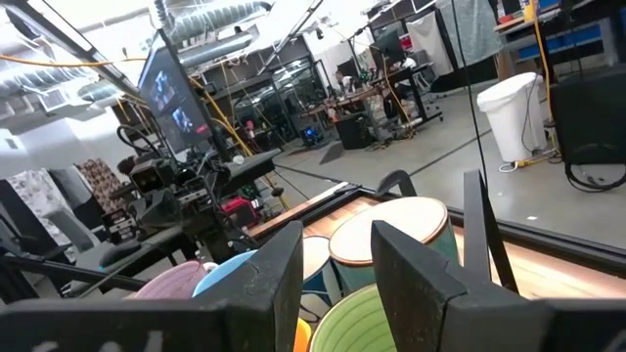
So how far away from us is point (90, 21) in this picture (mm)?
3494mm.
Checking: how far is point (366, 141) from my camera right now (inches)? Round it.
199in.
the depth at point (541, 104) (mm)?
2574mm.
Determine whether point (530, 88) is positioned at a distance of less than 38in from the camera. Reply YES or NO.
NO.
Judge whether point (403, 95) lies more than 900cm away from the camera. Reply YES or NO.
NO.
